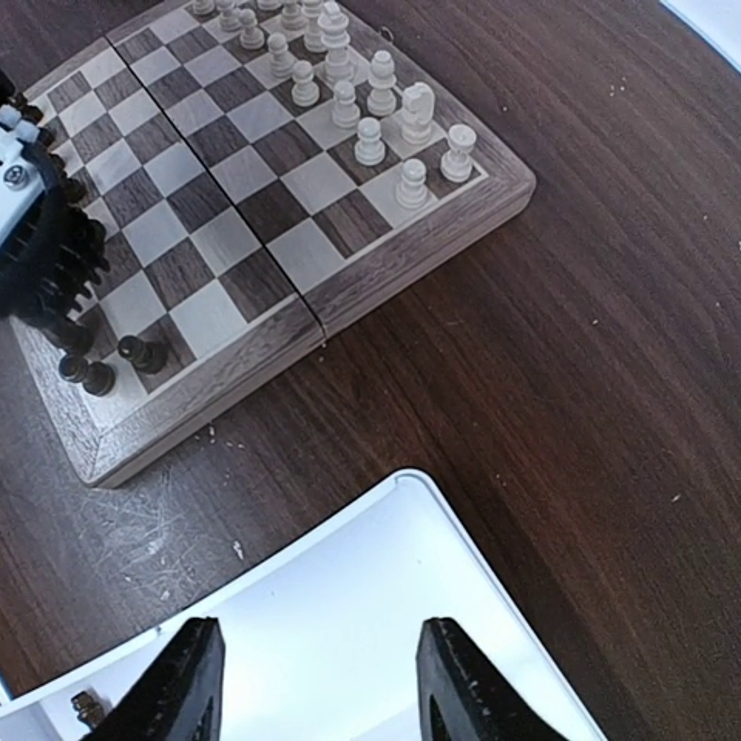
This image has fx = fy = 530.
the tray at (337, 593) left or right of hand	Right
the tray at (337, 593) along-axis offset from fingertips	11 cm
